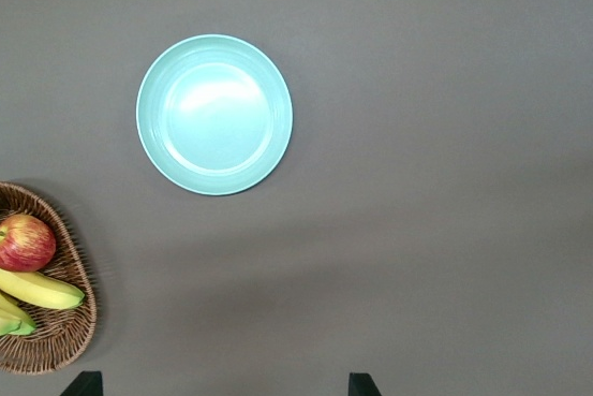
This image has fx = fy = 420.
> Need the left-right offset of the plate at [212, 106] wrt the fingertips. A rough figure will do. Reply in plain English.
Roughly 4 centimetres left.
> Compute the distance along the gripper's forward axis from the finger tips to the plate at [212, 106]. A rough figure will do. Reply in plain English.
Roughly 39 centimetres.
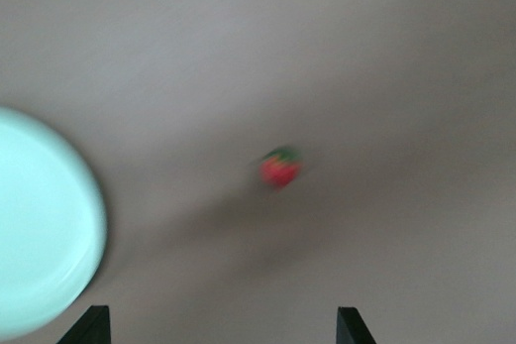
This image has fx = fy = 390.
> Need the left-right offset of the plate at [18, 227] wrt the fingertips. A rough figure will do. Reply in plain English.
Roughly 20 centimetres left.
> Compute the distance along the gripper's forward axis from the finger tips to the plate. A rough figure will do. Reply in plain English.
Roughly 18 centimetres.
